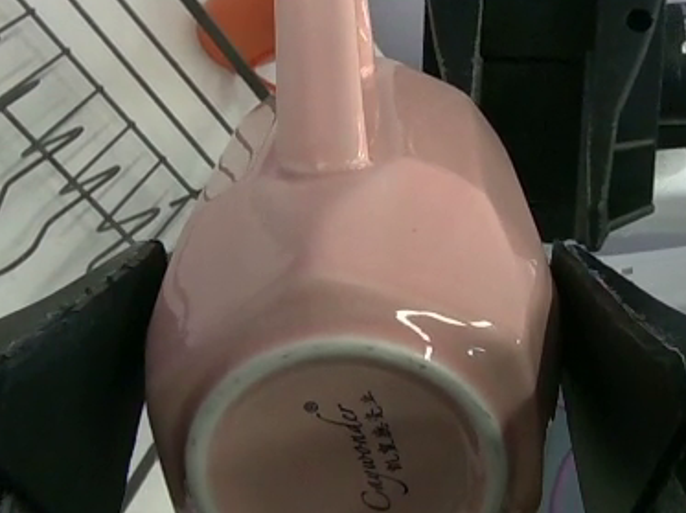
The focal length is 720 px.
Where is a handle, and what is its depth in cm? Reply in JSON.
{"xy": [322, 17], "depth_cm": 14.0}
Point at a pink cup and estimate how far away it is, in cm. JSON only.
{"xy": [352, 388], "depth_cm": 10.7}
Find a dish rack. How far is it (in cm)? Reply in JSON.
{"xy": [8, 118], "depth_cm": 42.9}
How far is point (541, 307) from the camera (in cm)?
12.0
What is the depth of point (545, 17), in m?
0.232
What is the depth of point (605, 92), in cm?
21.5
